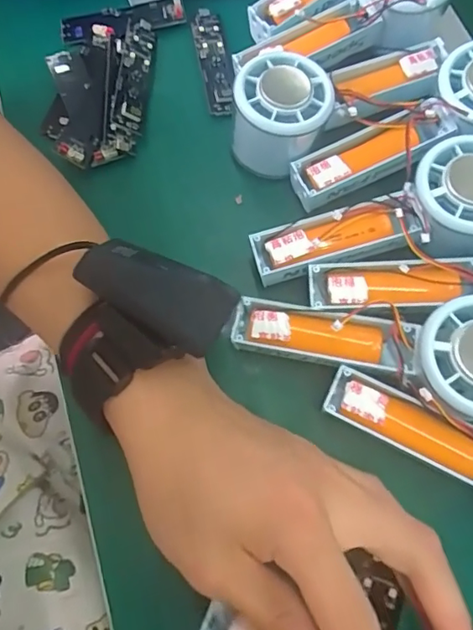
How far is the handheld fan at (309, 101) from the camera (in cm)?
32.9
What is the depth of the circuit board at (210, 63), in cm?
37.0
